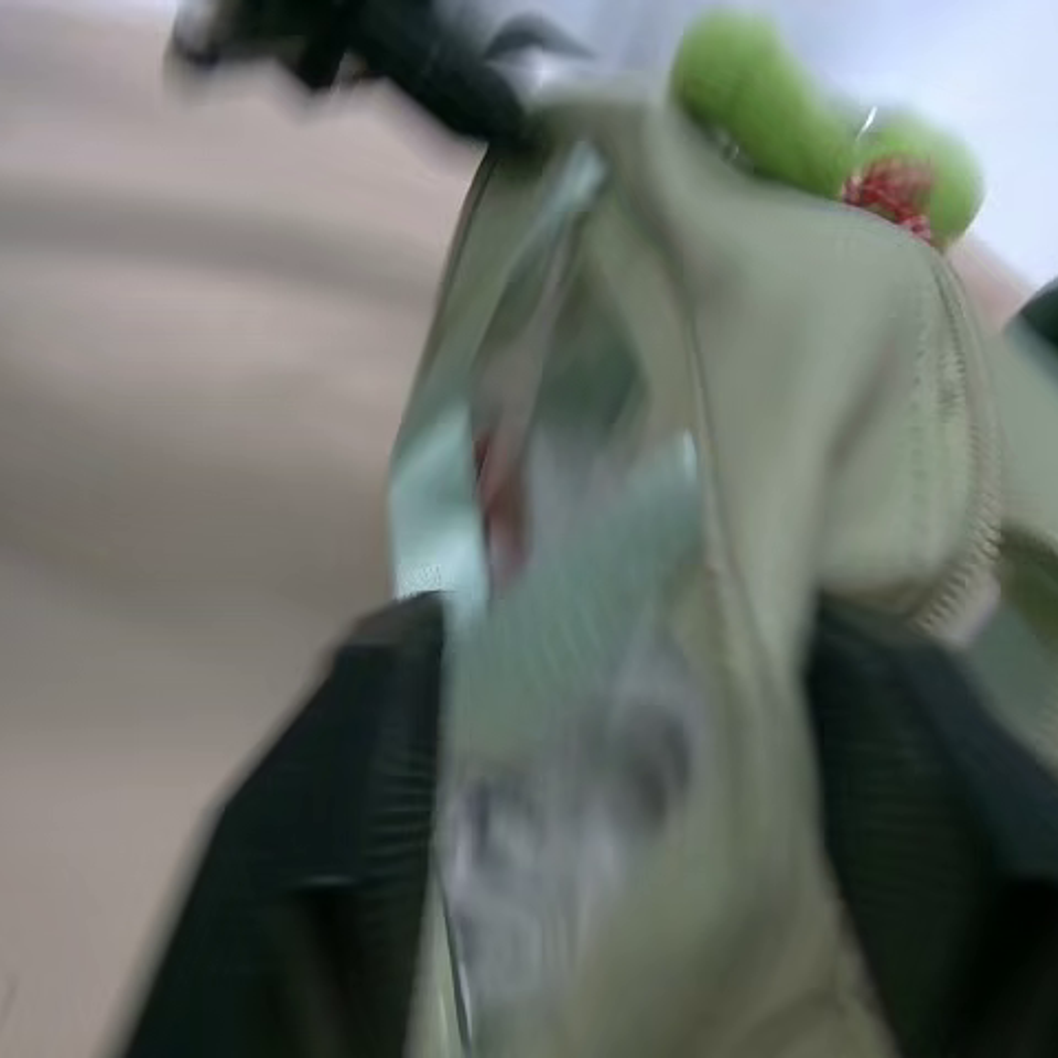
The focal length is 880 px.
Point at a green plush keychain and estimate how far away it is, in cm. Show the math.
Pixel: (887, 164)
Endpoints: (681, 44), (968, 226)
Apparent span = √((968 − 681)² + (226 − 44)²) = 340 px
Actual span ≈ 7.1 cm
Distance = focal length × actual span ÷ apparent span = 880 × 7.1 ÷ 340 = 18.4 cm
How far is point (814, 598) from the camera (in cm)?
9.0
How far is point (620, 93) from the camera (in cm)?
19.0
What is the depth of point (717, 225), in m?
0.141
